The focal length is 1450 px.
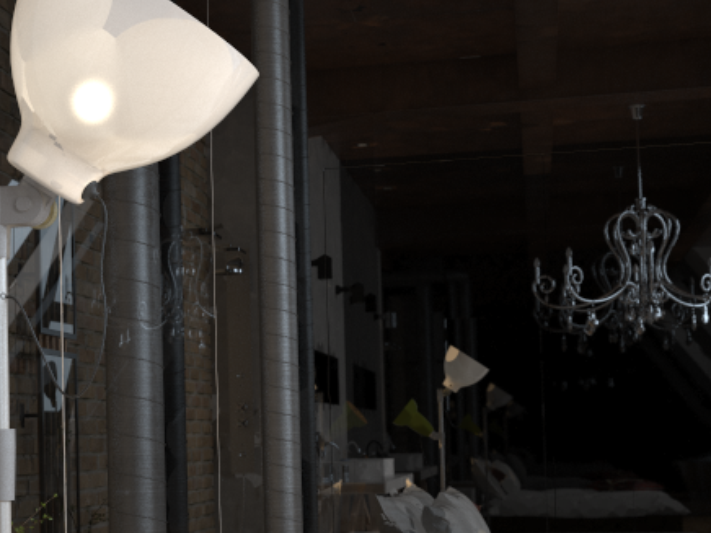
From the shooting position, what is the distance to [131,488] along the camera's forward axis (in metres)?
3.23

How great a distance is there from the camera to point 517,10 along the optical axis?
16.8 feet

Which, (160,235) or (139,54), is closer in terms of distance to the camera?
(139,54)

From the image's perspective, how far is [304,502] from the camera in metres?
5.01

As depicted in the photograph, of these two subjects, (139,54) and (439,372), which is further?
(439,372)

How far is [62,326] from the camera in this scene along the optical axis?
2.80 meters

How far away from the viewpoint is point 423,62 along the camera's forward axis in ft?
16.8

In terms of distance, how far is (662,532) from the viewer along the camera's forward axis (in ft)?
15.9

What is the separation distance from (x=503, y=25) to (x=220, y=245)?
48.2 inches

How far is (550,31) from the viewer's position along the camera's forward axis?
5089 mm

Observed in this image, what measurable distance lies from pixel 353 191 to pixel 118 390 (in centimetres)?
208

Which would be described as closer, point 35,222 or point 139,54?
point 139,54

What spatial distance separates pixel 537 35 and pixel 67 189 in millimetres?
3804

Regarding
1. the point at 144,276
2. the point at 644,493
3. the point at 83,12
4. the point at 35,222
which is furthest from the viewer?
the point at 644,493

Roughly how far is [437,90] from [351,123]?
0.31 metres

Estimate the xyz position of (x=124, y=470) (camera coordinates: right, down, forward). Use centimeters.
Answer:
(-51, 45, 318)

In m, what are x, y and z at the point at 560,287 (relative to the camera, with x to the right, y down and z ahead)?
(0.68, 0.08, 4.98)

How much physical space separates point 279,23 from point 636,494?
1973 millimetres

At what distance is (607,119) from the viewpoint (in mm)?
5030

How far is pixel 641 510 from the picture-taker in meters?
4.87

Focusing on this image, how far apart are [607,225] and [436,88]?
2.45ft

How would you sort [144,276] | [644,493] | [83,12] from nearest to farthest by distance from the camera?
1. [83,12]
2. [144,276]
3. [644,493]

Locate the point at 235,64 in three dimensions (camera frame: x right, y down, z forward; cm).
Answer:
(-12, -20, 144)
